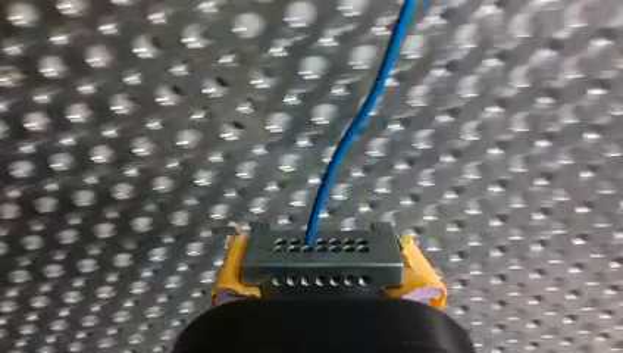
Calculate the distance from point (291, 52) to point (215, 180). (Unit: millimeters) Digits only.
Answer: 69
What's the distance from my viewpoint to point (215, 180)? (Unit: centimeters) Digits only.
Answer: 20.3
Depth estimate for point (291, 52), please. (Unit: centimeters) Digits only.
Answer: 17.1
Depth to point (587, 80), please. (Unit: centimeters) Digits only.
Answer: 17.5
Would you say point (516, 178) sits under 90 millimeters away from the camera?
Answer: No.
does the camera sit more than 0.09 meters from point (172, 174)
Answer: Yes.
